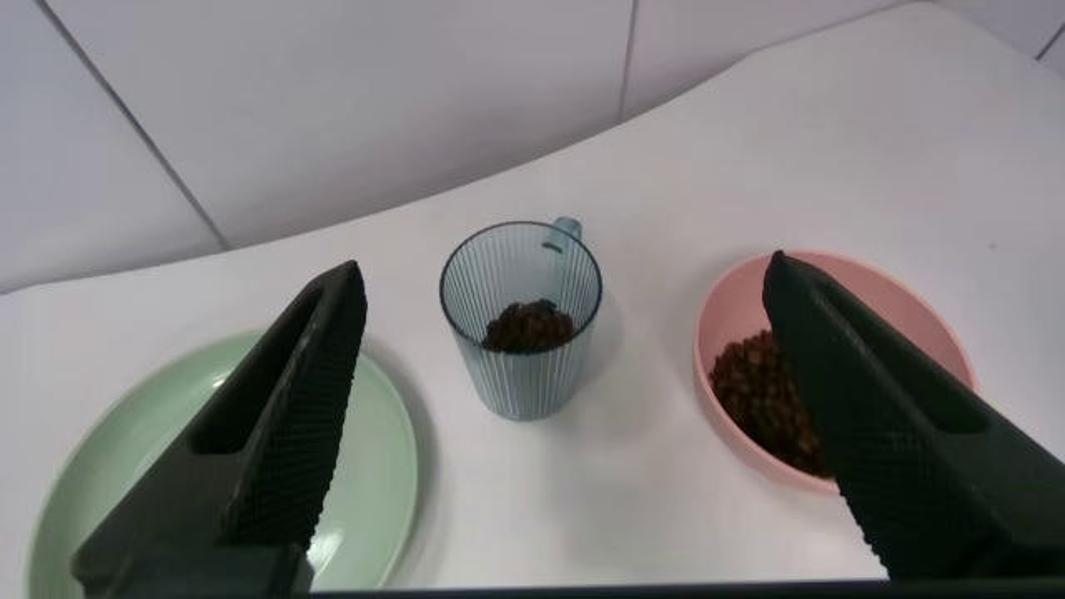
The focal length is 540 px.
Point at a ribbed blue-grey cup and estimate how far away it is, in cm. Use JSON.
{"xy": [523, 260], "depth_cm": 32.2}
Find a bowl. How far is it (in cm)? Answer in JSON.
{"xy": [734, 318], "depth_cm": 34.1}
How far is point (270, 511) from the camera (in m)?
0.075
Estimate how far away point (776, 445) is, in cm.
30.9
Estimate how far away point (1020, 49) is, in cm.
54.7
